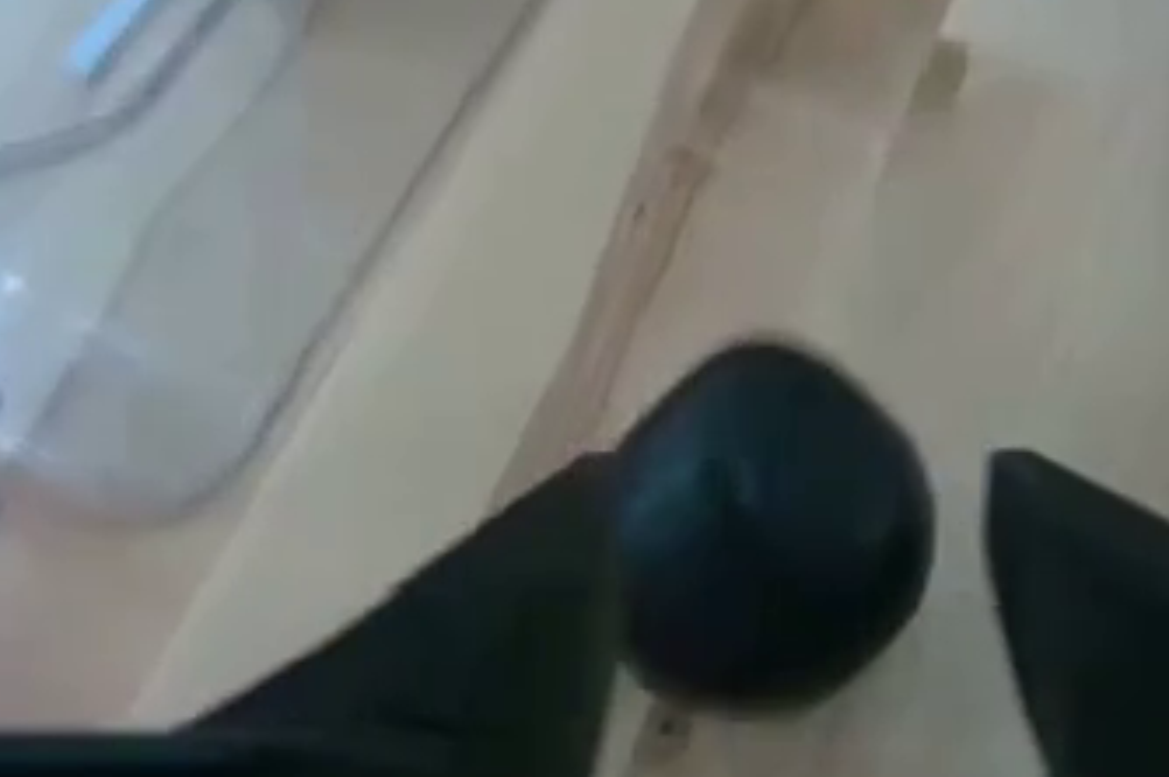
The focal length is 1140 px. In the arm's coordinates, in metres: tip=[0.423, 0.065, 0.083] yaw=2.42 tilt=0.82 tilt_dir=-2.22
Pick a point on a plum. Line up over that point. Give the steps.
Plum: at (771, 572)
Going straight down, the gripper lands at: (815, 602)
Offset right in the picture ≈ -0.006 m
Offset up in the picture ≈ 0.004 m
Picture right, in the arm's axes = (cos(yaw), sin(yaw)) = (cos(2.42), sin(2.42)) = (-0.751, 0.661)
Picture up, in the arm's axes = (-sin(yaw), cos(yaw)) = (-0.661, -0.751)
Move = offset right * picture right + offset up * picture up = -0.006 * (-0.751, 0.661) + 0.004 * (-0.661, -0.751) = (0.002, -0.007) m
New position = tip + move = (0.423, 0.065) + (0.002, -0.007) = (0.425, 0.058) m
Length of the move = sqrt(0.002^2 + (-0.007)^2) = 0.007 m
Lined up before moving (within 0.02 m)? 0.007 < 0.02, so yes
